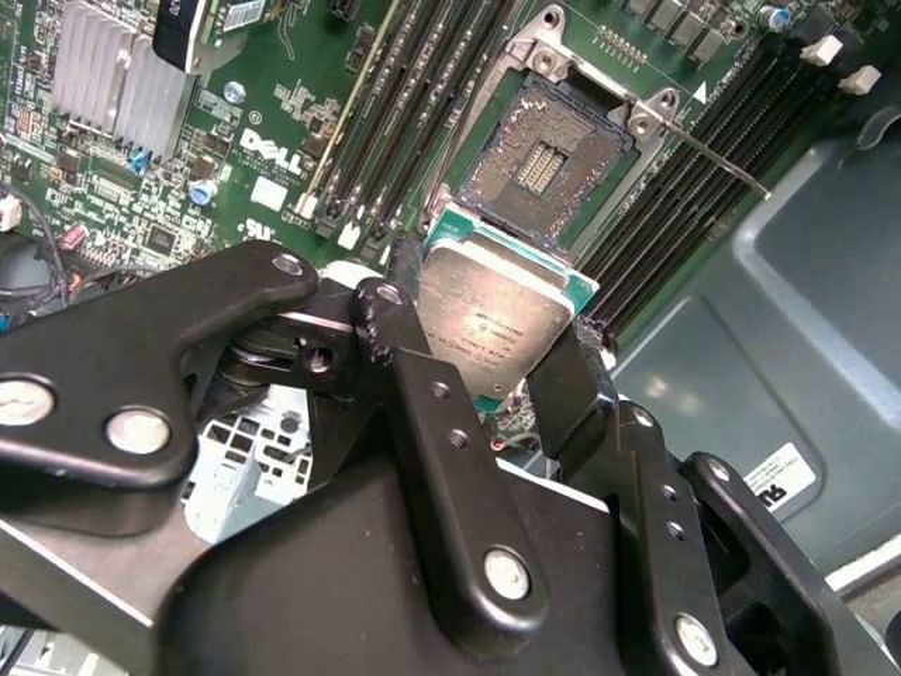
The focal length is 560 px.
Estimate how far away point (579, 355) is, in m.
0.138
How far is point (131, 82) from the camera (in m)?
0.206
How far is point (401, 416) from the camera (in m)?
0.083
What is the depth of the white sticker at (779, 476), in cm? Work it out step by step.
Actual size ~ 1.5 cm
Opposite edges: (767, 459), (794, 497)
Size in pixels = sqrt((794 - 767)**2 + (497 - 459)**2) = 47 px
Depth = focal length * actual size / size in pixels = 560 * 1.5 / 47 = 17.9 cm
